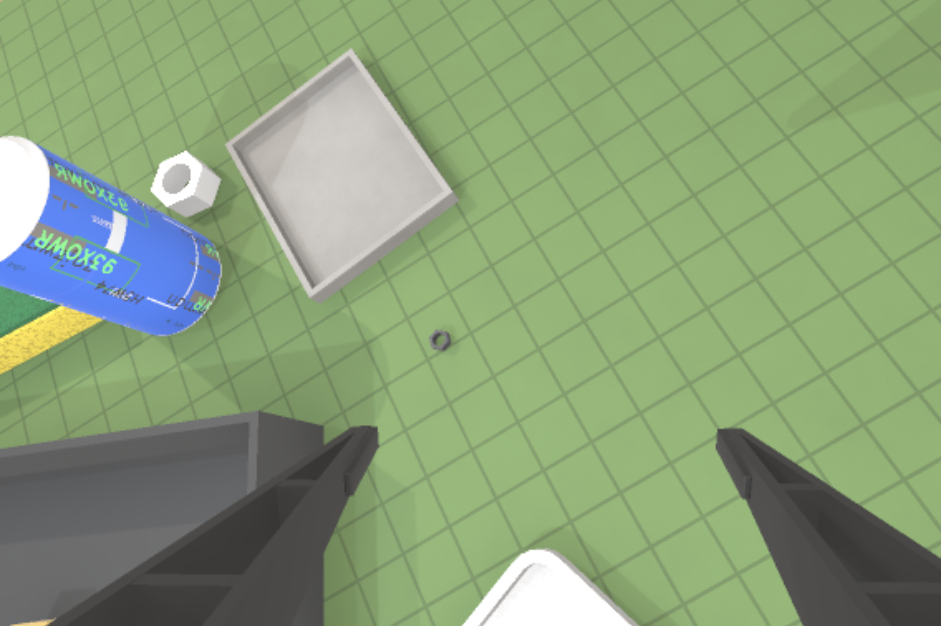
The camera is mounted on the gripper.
> To center the gripper's aim on the nut at pixel (178,179), which vertical direction in the camera picture?
Up.
> Straight-line distance, gripper fingertips to the bin at pixel (138,510)? In centimetres, please.
32.8 cm.
> For the fingers to point straight at the tray at pixel (338,176), how much horizontal and vertical travel is needed? In centimetres, please.
Left 12.2 cm; up 3.6 cm.
> Determine whether the gripper is lined up with point (436,297) to a tolerance of 3.2 cm. True or false?
False.
> The can at pixel (98,245) sideways from the fingers: how far? In centimetres, please.
Left 21.2 cm.
> To reach point (342,159), how far do I go left or right, up or down, forward or back? In centimetres, please.
Left 12.1 cm; up 4.6 cm; forward 28.1 cm.
> gripper to the nut at pixel (178,179): go left or go right?
Left.
